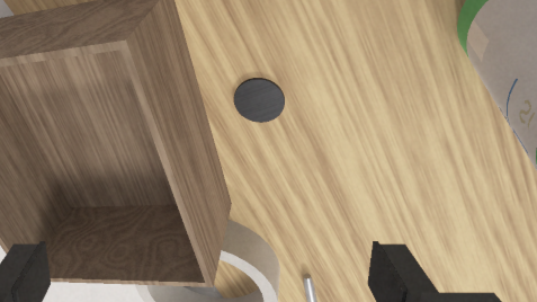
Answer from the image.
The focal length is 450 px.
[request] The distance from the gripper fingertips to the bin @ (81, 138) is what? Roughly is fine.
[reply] roughly 15 centimeters
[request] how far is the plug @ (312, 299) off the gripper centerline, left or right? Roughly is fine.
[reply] right: 7 centimeters
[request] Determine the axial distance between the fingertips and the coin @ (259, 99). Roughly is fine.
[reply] roughly 10 centimeters
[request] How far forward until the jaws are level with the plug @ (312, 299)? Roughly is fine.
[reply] roughly 12 centimeters
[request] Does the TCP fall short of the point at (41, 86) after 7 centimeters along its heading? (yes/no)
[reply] yes
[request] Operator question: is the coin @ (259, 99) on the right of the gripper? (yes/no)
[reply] yes
